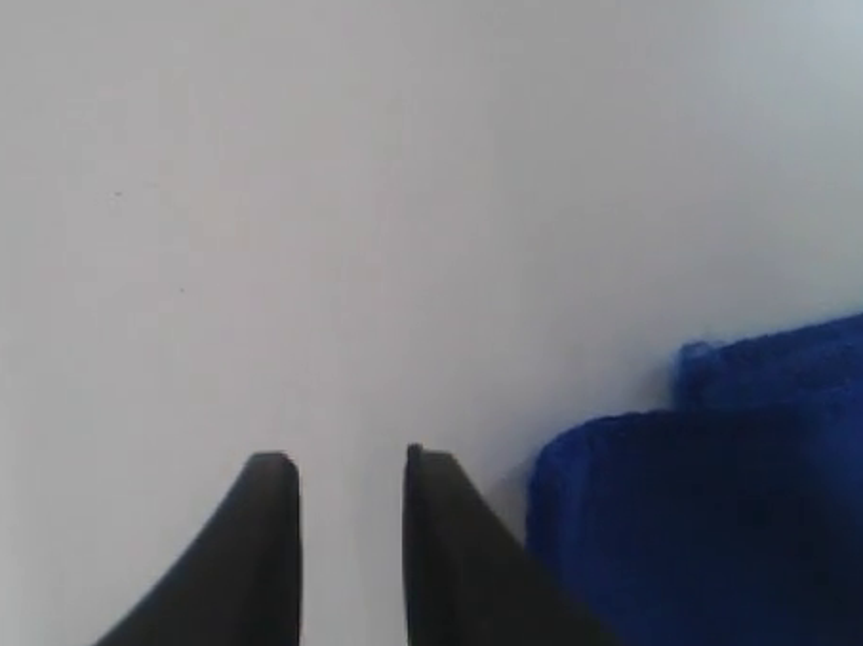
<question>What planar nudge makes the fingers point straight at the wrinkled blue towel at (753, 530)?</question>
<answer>Right: 7.4 cm / down: 3.3 cm</answer>
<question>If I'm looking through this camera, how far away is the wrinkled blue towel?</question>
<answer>17.2 cm</answer>
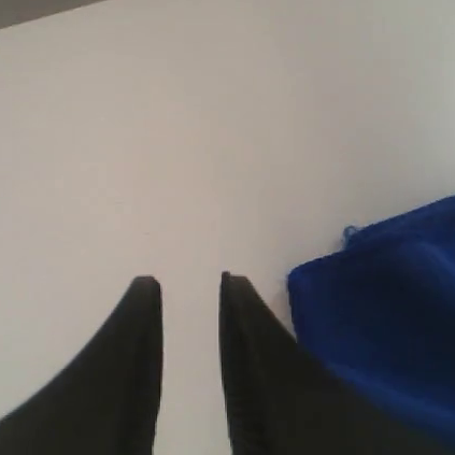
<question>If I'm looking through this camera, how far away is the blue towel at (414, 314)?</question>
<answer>22.8 cm</answer>
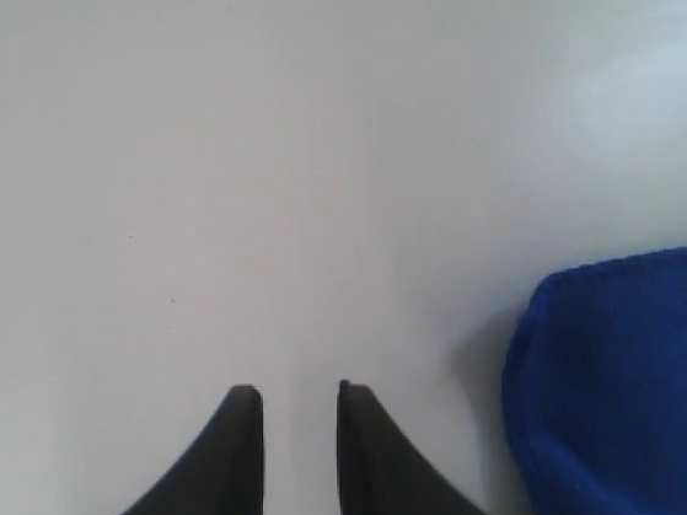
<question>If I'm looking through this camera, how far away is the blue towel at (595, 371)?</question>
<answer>18.0 cm</answer>
